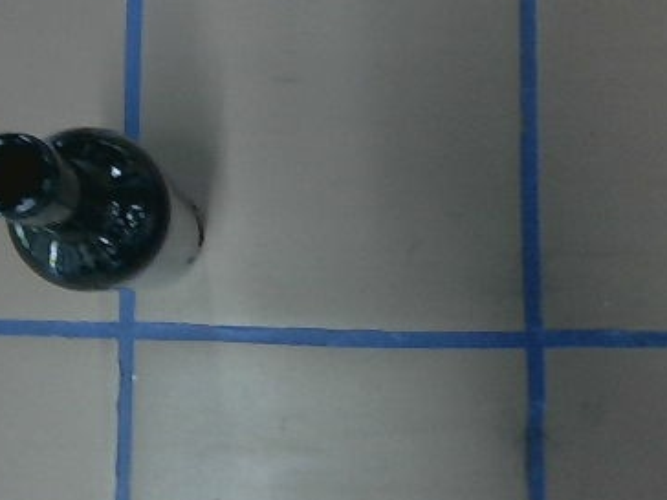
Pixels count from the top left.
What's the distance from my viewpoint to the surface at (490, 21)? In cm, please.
52.5 centimetres
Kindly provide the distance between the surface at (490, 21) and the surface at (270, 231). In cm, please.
18.5 centimetres
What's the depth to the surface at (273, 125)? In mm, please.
518 millimetres
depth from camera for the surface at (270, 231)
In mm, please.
515 millimetres
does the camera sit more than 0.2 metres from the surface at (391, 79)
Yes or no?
yes
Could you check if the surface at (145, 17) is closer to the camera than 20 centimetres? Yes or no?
no
